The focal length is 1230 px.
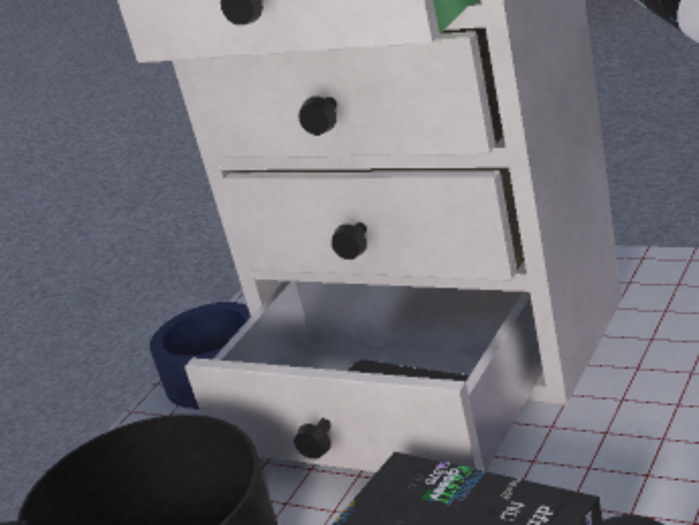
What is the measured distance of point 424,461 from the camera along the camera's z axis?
820mm

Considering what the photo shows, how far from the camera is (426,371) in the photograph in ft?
3.241

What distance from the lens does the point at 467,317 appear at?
3.258 ft

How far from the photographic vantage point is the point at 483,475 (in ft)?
2.602

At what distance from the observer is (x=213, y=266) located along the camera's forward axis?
2.718 meters

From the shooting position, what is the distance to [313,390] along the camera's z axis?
88.6cm

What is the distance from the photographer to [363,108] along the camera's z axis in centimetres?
88.1

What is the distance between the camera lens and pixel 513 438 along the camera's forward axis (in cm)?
92.9
